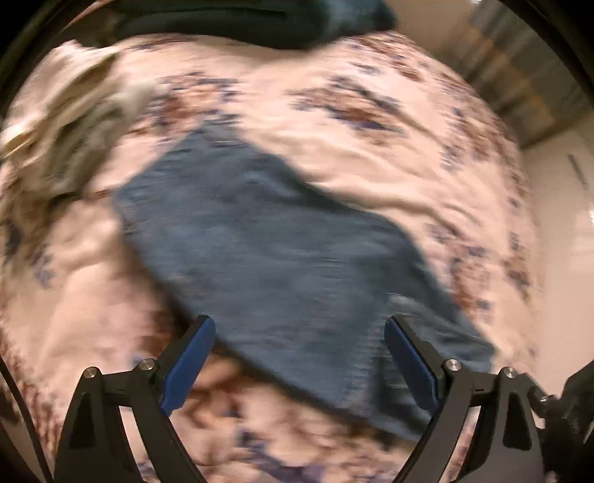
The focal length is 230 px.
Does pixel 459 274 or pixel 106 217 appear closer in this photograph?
pixel 106 217

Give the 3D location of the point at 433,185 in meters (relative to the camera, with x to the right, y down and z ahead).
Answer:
(0.236, -0.117, 0.337)

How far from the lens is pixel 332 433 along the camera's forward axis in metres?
0.205

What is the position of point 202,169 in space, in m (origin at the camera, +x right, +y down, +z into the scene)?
(-0.114, -0.099, 0.241)

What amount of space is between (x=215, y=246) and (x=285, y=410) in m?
0.190

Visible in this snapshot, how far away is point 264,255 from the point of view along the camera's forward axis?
0.775 ft

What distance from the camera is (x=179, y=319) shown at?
0.203 m

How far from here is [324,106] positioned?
325 millimetres

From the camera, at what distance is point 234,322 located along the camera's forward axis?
21.1 centimetres

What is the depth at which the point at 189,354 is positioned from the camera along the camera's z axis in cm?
7.8

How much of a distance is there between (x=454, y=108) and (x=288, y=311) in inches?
29.37

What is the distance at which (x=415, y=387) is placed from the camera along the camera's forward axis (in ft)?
0.232

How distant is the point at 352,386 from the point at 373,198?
0.240 m

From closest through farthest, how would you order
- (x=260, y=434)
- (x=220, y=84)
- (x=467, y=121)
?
(x=260, y=434) → (x=220, y=84) → (x=467, y=121)

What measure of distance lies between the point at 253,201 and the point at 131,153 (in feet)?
0.636

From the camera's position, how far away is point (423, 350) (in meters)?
0.077

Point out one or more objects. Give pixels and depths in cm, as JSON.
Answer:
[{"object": "floral bedspread", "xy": [371, 122], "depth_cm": 34.2}]

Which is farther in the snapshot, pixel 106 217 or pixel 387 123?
pixel 387 123
